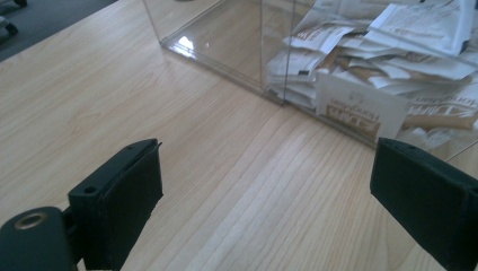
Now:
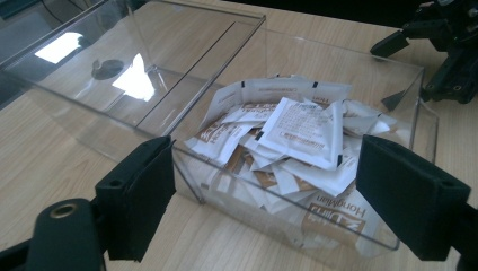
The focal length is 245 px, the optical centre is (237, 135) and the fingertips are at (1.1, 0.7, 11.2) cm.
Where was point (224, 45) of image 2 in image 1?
out of view
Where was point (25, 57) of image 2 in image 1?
out of view
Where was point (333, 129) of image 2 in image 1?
[458, 18]
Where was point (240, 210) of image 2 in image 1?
[327, 111]
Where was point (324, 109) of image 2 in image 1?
[446, 5]
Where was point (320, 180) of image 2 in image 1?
[434, 70]
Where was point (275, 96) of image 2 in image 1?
[374, 12]
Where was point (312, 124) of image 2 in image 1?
[428, 21]
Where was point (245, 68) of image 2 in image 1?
out of view
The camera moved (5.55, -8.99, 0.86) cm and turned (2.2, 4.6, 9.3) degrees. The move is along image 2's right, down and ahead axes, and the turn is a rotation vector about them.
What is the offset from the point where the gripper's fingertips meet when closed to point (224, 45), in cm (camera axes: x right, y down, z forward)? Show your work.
Match in image 1: out of view, so can't triangulate
Estimated depth ≈ 21.5 cm
Right of the camera = (x - centre x) · depth / focal length = (224 - 237) · 21.5 / 245 = -1.1 cm
Down from the camera = (y - centre y) · depth / focal length = (45 - 135) · 21.5 / 245 = -7.9 cm
From the fingertips = (right, down, depth) - fingertips = (-1.1, -7.9, 21.5) - (1.1, 0.7, 11.2) = (-2.2, -8.6, 10.3) cm
Between the fingers? no
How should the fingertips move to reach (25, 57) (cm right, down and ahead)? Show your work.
Match in image 1: out of view, so can't triangulate
Estimated depth ≈ 21.8 cm
Right of the camera ≈ -19.1 cm
Down from the camera ≈ -7.0 cm
From the fingertips = (right, down, depth) - fingertips = (-19.1, -7.0, 21.8) - (1.1, 0.7, 11.2) = (-20.2, -7.7, 10.6) cm
Between the fingers? no
